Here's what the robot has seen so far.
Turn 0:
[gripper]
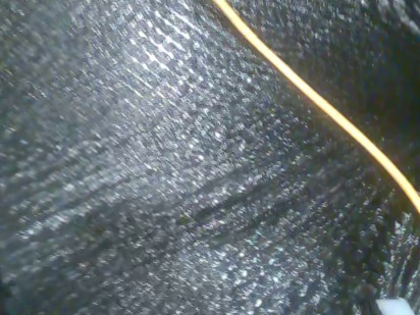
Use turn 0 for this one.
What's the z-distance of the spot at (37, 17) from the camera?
16.9 in.
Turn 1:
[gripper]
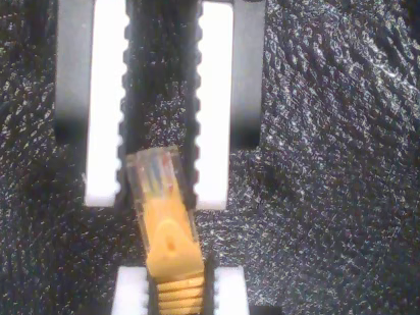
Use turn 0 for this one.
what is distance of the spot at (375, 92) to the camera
17.2 in.
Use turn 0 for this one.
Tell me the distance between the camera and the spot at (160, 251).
15.8 in.
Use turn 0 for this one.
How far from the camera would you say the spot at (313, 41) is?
17.4 in.
